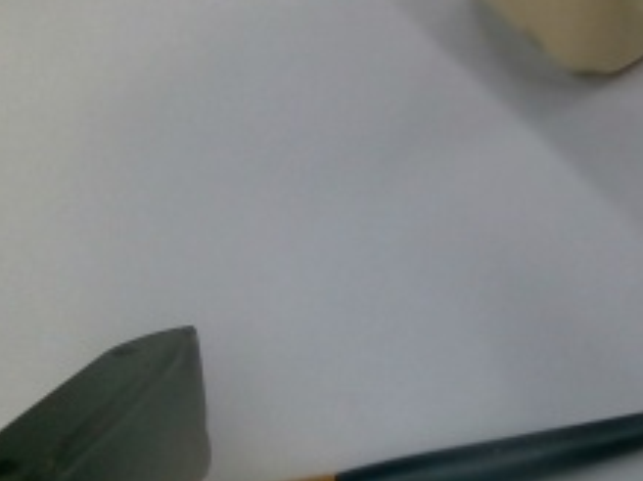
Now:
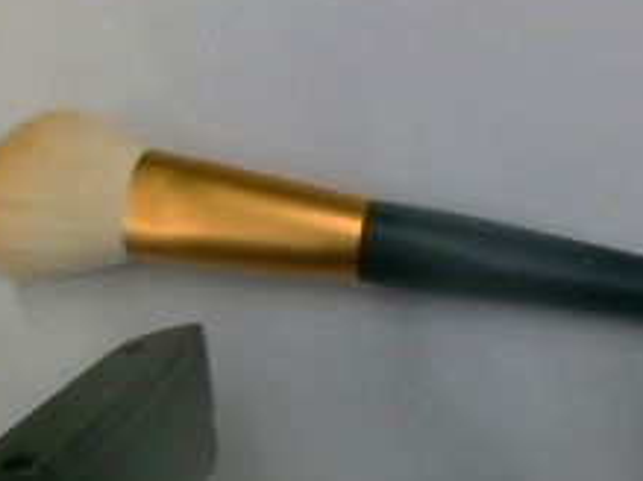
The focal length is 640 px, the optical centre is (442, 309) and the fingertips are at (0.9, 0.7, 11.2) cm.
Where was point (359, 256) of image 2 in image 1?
out of view
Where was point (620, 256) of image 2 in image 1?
[518, 439]
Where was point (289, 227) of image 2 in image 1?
out of view
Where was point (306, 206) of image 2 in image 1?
out of view
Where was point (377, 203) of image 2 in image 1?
[341, 474]
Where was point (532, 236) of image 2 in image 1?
[454, 450]
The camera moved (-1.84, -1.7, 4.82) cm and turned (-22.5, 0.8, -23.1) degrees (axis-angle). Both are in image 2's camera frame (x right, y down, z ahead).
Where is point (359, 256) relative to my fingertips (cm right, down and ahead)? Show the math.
In image 1: out of view, so can't triangulate
Estimated depth ~ 12.5 cm
Right of the camera = (x - centre x) * depth / focal length = (359 - 442) * 12.5 / 640 = -1.6 cm
Down from the camera = (y - centre y) * depth / focal length = (256 - 309) * 12.5 / 640 = -1.0 cm
Offset = (right, down, depth) - fingertips = (-1.6, -1.0, 12.5) - (0.9, 0.7, 11.2) = (-2.5, -1.7, 1.3) cm
Between the fingers? no
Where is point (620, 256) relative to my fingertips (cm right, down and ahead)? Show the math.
In image 1: (518, 439)
Lens distortion: small
Corrected for the turn = (518, 439) rotated by (22.5, -0.8, 23.1) degrees = (502, 209)
Shift in x = 502 - 620 = -118 px
Pixels from centre = 502 - 442 = 60 px
Depth = (focal length * move right - pixels from centre * move ahead) / shift = (640 * (-1.84) - 60 * 4.82) / (-118) = (-1177.6 - 289.2) / (-118) = -1466.8 / (-118) = 12.4 cm
Right of the camera = (x - centre x) * depth / focal length = (620 - 442) * 12.4 / 640 = 3.4 cm
Down from the camera = (y - centre y) * depth / focal length = (256 - 309) * 12.4 / 640 = -1.0 cm
Offset = (right, down, depth) - fingertips = (3.4, -1.0, 12.4) - (0.9, 0.7, 11.2) = (2.5, -1.7, 1.2) cm
Between the fingers? no
